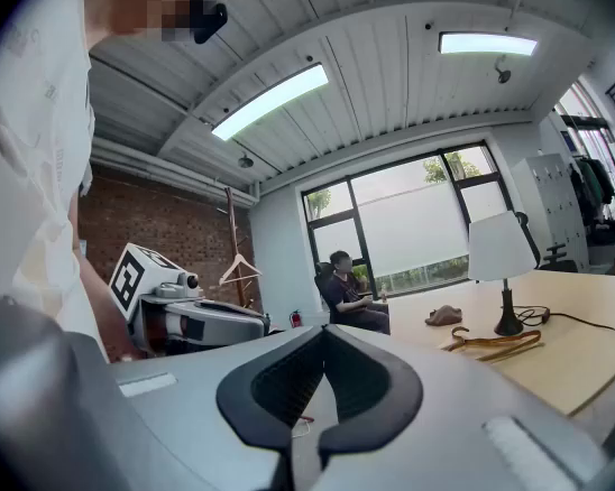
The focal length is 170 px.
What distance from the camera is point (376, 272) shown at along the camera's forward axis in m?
2.568

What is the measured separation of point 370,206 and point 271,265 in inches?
81.49

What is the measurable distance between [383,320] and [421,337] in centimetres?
116.0

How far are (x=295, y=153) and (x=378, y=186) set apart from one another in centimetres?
149.3

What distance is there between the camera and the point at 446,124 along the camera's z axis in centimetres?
175.2

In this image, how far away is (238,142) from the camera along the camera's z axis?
6.708ft

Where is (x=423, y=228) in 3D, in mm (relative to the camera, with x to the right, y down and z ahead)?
(1812, -268, 2279)

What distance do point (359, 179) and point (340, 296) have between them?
2.093m

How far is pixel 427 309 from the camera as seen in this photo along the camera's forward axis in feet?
2.337

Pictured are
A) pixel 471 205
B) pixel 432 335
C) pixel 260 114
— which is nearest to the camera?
pixel 432 335

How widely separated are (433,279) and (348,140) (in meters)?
2.578

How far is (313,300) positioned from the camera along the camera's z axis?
8.901ft

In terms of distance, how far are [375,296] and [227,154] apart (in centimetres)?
316.9

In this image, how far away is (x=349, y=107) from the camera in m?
1.679

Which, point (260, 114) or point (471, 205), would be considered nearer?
point (260, 114)

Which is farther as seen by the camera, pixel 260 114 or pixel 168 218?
pixel 168 218

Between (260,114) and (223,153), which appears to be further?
(223,153)

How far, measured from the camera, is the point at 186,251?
6.883ft

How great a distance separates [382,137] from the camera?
7.258 ft

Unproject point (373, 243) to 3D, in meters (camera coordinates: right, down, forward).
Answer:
(1.065, -0.025, 2.615)

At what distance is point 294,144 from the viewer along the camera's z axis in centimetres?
228.2

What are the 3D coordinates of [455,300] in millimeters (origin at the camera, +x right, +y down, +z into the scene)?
(771, 304, 680)

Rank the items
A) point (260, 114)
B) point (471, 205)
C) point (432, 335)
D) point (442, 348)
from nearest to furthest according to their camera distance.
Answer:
point (442, 348)
point (432, 335)
point (260, 114)
point (471, 205)
